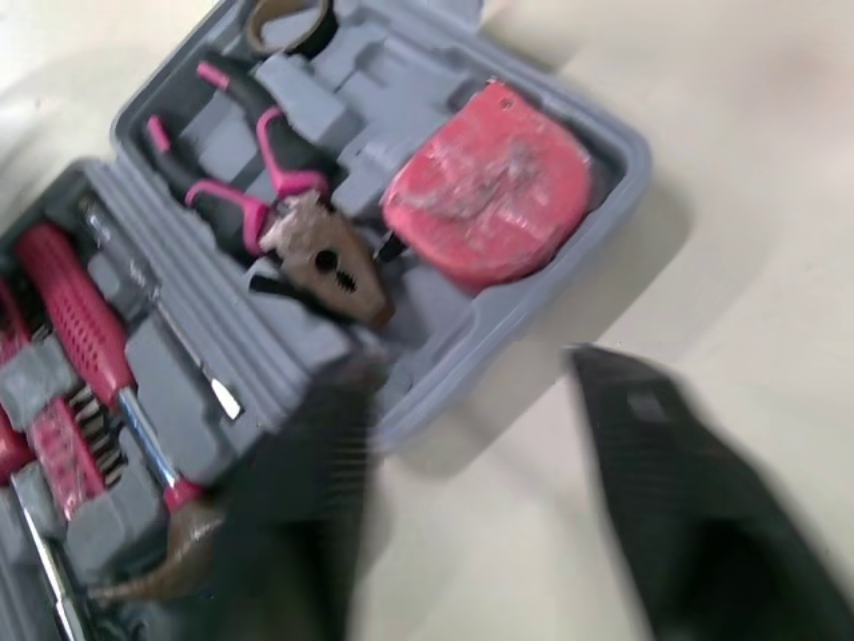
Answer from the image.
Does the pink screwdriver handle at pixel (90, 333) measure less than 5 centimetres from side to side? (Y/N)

Y

